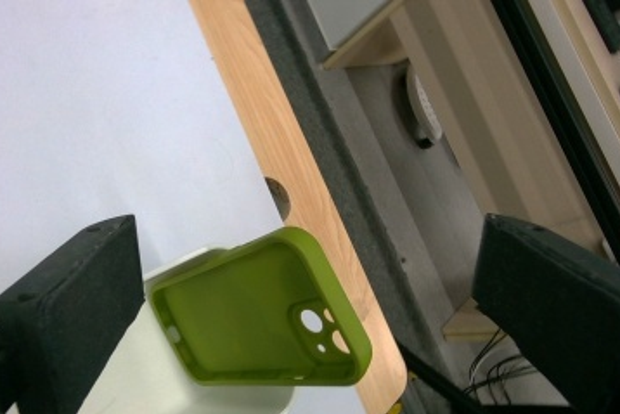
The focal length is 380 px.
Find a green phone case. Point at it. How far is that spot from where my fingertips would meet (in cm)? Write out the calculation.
Where the fingertips would meet: at (304, 229), depth ≈ 11.2 cm
Green phone case: at (232, 302), depth ≈ 20.8 cm
Ahead = object depth - fingertip depth = 20.8 - 11.2 = 9.6 cm
Right of the fingertips ≈ -3.2 cm
Down from the fingertips ≈ 4.6 cm
Straight-line distance = √(ahead² + right² + down²) = √(9.6² + (-3.2)² + 4.6²) = 11.1 cm
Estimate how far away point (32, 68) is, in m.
0.264
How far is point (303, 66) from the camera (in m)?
1.477
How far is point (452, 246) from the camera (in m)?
1.696
